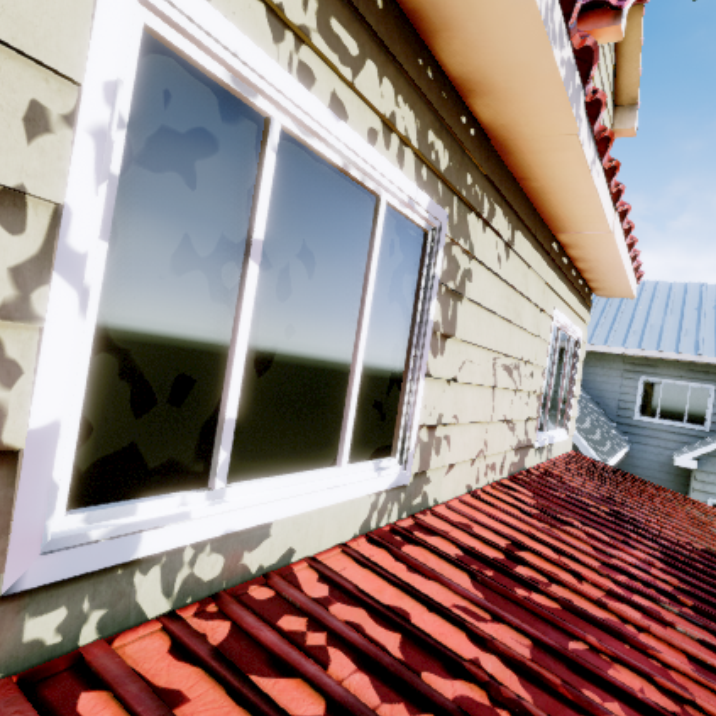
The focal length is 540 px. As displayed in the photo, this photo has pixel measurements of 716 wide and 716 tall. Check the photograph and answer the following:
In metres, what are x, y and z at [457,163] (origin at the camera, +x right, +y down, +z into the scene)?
(0.52, -1.03, 2.86)

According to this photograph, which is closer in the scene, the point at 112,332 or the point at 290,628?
the point at 112,332

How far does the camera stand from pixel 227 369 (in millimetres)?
1623

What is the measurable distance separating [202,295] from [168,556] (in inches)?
28.3

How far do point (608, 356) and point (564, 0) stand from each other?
17647mm

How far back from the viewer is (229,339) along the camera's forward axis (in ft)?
5.31

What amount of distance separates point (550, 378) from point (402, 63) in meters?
4.46

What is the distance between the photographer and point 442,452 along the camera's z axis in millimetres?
3188

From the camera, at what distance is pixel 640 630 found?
8.17 ft

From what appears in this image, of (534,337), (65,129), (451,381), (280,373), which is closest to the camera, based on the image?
(65,129)

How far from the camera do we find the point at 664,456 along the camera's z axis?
17.5 m

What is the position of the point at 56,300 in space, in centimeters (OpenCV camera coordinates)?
(-62, -12, 108)

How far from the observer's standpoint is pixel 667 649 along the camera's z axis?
2401mm

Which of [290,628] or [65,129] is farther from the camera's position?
[290,628]

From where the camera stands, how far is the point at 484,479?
4.03 metres

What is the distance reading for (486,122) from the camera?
3038 millimetres

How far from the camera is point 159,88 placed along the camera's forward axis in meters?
1.30

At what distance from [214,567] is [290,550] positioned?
15.3 inches

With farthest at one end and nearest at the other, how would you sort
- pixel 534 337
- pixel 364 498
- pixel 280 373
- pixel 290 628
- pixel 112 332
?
pixel 534 337
pixel 364 498
pixel 280 373
pixel 290 628
pixel 112 332

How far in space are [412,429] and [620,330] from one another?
18223 mm

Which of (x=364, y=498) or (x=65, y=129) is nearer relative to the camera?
(x=65, y=129)

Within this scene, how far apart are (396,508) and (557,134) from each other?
2.23 meters

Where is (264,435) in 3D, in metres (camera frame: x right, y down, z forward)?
(-0.32, 0.26, 1.83)
